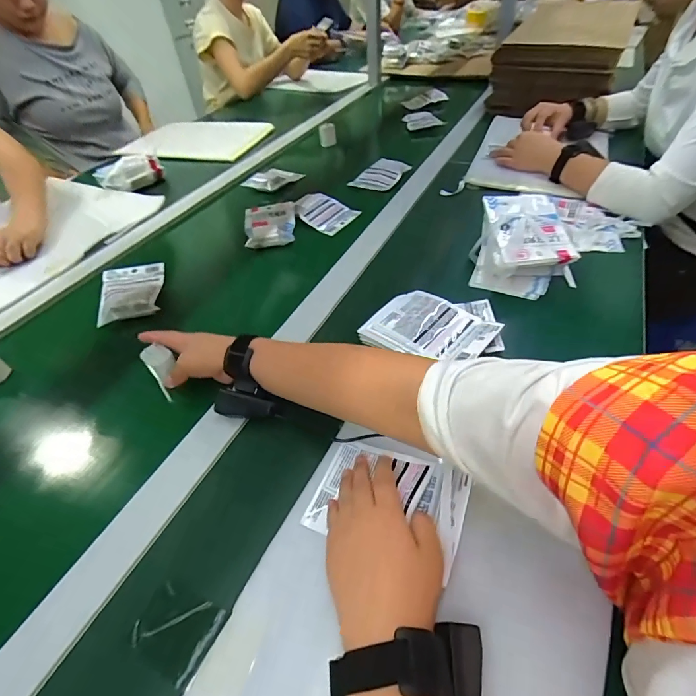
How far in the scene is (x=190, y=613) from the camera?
0.320m

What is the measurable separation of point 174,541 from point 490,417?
0.322 metres

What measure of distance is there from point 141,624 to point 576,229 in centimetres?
78.0

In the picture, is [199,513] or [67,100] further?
[67,100]

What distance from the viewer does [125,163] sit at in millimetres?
913

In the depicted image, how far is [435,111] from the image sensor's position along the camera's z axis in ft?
3.905

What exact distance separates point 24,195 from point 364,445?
845 millimetres

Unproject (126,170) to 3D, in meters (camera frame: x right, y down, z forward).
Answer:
(-0.506, -0.406, 0.877)

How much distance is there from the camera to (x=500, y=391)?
265 mm

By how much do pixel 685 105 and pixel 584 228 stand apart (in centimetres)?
27.9

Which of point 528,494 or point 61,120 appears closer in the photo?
point 528,494

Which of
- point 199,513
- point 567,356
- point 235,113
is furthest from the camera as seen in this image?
point 235,113

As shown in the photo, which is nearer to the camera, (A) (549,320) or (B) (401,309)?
(B) (401,309)

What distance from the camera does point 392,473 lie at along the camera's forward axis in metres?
0.359

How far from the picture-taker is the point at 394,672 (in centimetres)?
22.9

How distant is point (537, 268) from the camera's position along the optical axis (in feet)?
1.786

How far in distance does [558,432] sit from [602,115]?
1048 millimetres

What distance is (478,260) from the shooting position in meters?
0.613

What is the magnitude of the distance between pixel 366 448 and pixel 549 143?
76.9 centimetres

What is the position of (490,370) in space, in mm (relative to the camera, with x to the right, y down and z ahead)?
(106, 17, 287)

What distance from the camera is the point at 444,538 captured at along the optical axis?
317 mm

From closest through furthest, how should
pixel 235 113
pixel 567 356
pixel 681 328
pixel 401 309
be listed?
pixel 401 309 → pixel 567 356 → pixel 681 328 → pixel 235 113

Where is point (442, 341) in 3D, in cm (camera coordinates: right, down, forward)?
(12.2, -0.8, 49.6)
